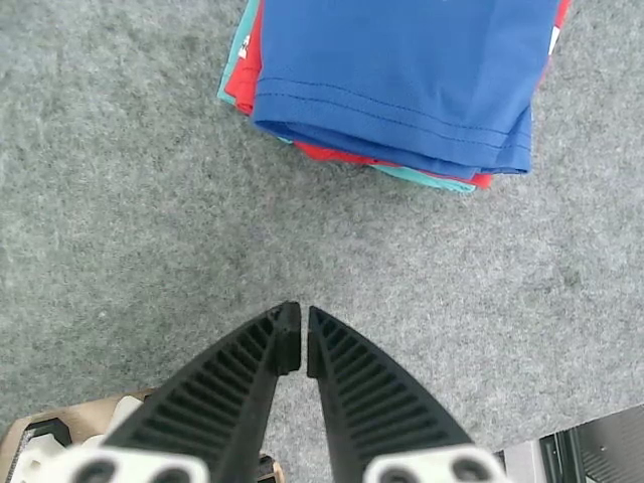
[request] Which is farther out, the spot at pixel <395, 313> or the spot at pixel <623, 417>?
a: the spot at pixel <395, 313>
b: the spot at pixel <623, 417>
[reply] b: the spot at pixel <623, 417>
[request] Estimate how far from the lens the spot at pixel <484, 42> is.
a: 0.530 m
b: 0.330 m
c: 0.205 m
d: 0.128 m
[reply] c: 0.205 m
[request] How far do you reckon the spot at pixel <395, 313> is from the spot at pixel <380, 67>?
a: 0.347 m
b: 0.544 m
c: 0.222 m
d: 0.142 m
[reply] d: 0.142 m
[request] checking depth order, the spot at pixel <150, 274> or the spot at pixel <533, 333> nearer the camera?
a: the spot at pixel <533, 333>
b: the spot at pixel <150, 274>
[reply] b: the spot at pixel <150, 274>
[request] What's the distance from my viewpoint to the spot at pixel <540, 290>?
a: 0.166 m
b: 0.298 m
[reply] b: 0.298 m
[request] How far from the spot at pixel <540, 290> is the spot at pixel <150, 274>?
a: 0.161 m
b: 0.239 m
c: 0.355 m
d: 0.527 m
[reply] b: 0.239 m
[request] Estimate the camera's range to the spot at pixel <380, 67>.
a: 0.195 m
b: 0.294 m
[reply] a: 0.195 m
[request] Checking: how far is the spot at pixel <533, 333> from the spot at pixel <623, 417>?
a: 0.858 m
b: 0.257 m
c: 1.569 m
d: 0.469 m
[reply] a: 0.858 m
